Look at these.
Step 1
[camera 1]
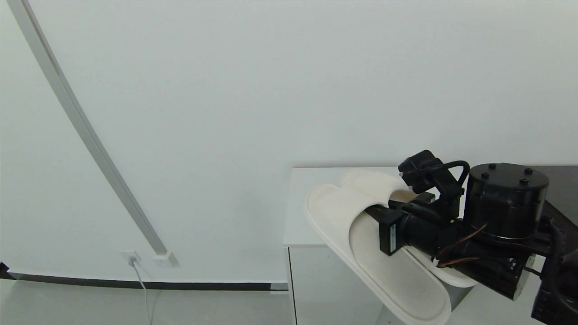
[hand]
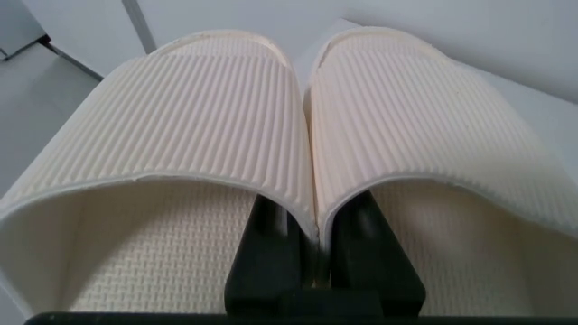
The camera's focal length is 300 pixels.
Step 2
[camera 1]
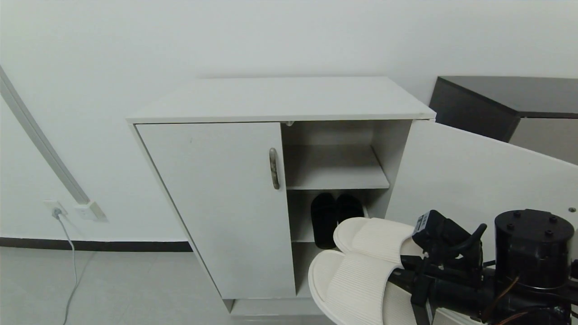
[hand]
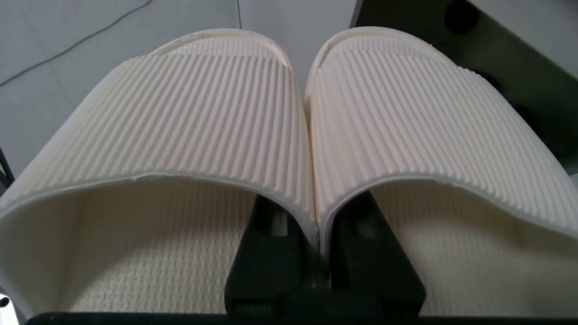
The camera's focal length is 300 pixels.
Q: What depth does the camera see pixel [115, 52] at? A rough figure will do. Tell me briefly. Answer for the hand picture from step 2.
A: The picture puts pixel [115, 52] at a depth of 1097 millimetres.
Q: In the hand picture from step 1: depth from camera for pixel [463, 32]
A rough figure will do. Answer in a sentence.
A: Relative to the camera, pixel [463, 32] sits at a depth of 374 millimetres.
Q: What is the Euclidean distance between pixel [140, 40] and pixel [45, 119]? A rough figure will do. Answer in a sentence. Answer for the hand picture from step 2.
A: The actual distance between pixel [140, 40] and pixel [45, 119] is close to 434 millimetres.
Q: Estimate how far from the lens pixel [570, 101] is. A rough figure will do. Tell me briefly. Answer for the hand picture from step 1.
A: The distance between the lens and pixel [570, 101] is 359 millimetres.
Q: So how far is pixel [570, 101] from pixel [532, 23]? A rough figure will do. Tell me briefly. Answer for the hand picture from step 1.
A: Straight-line distance, pixel [570, 101] to pixel [532, 23]: 113 millimetres.
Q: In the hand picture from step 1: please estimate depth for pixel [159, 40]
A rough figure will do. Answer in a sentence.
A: The estimated depth of pixel [159, 40] from the camera is 785 millimetres.
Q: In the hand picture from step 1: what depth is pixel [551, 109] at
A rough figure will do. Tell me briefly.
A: The depth at pixel [551, 109] is 373 millimetres.
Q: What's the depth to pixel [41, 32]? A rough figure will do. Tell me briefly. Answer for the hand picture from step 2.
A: The depth of pixel [41, 32] is 1168 millimetres.
